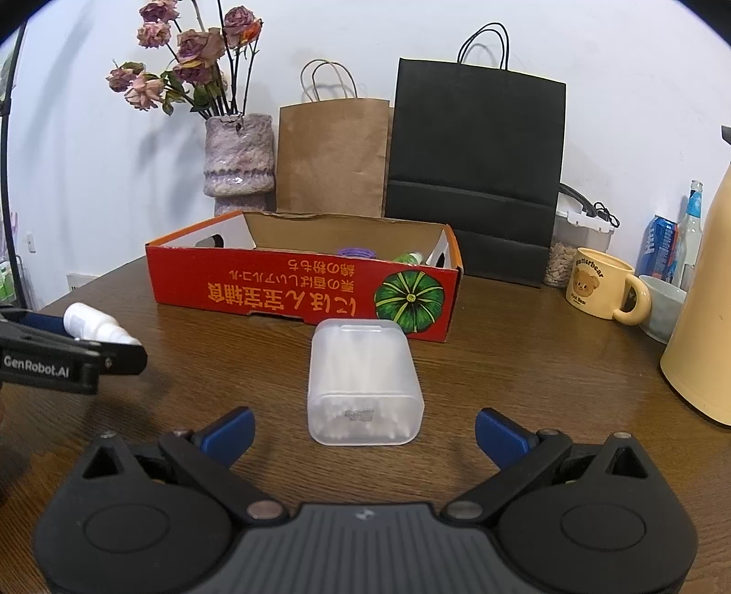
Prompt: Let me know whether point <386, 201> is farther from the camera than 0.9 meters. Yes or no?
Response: No.

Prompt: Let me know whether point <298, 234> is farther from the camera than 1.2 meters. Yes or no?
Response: No.

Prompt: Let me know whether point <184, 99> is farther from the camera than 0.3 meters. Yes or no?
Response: Yes.

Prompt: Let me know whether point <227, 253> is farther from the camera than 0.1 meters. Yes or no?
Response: Yes.

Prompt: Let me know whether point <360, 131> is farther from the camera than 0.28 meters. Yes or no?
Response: Yes.

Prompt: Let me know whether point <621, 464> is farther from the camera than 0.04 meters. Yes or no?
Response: Yes.

